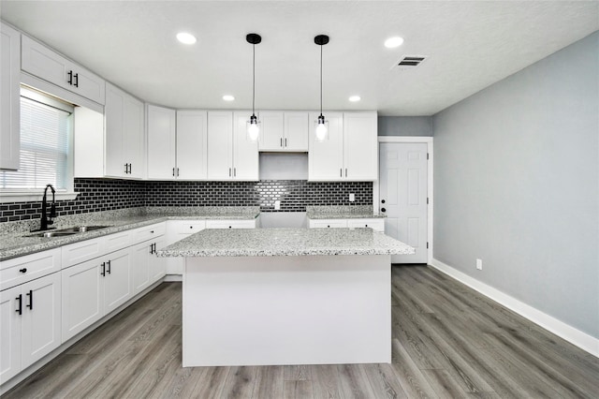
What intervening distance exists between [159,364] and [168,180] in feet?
8.97

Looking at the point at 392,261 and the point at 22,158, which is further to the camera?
the point at 392,261

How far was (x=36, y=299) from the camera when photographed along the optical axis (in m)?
1.89

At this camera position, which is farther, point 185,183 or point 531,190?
point 185,183

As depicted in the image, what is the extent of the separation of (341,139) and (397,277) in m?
2.16

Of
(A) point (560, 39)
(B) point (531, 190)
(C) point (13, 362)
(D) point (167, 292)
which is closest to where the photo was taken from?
(C) point (13, 362)

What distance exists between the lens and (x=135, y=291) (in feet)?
10.0

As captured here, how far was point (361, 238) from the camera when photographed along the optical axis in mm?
2051

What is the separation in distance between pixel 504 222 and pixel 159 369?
11.7 ft

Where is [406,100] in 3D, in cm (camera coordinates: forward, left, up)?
(380, -145, 133)

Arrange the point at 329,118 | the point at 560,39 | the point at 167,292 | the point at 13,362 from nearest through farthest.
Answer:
the point at 13,362 → the point at 560,39 → the point at 167,292 → the point at 329,118

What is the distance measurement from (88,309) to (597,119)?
4370 millimetres

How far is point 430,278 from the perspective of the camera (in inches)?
155

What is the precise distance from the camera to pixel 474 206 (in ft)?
11.8

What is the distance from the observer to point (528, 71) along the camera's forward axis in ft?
9.11

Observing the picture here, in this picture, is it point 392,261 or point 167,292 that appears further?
point 392,261

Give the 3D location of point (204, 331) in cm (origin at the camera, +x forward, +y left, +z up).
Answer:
(199, 67, -93)

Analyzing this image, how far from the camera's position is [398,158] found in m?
4.61

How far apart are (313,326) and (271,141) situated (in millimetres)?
2829

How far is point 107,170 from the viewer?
3.12m

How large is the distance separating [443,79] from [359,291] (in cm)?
252

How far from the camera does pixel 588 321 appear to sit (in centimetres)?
222

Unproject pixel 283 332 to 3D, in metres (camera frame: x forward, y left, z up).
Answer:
(2.01, 0.12, -0.95)
